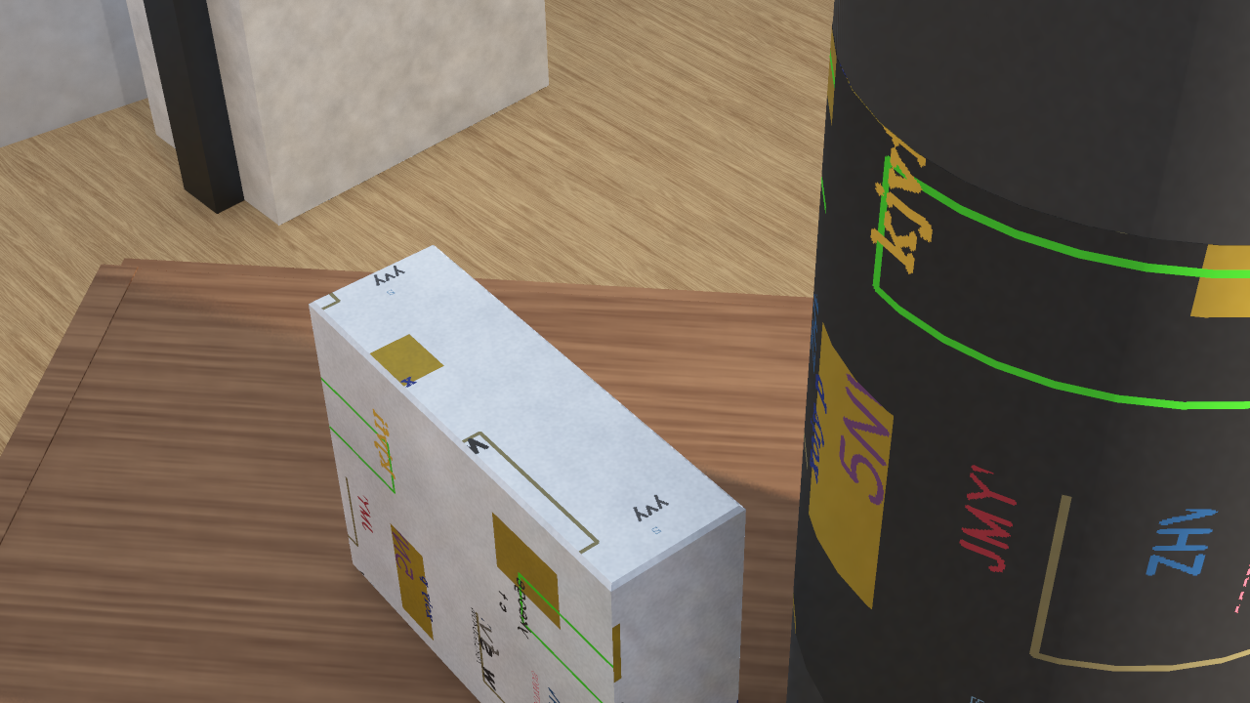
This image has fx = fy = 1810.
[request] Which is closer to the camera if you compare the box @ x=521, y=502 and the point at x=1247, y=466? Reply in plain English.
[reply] The point at x=1247, y=466, it seems.
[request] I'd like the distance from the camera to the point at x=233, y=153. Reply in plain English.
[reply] Roughly 101.8in from the viewpoint.
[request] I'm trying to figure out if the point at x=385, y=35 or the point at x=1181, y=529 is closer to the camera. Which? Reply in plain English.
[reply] The point at x=1181, y=529, it seems.
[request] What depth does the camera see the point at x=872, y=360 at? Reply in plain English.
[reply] I'd say 9.7in.
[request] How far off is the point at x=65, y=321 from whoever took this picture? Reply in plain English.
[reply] The camera is 96.4in from the point at x=65, y=321.
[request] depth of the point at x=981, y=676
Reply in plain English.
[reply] It's about 10.3in away.
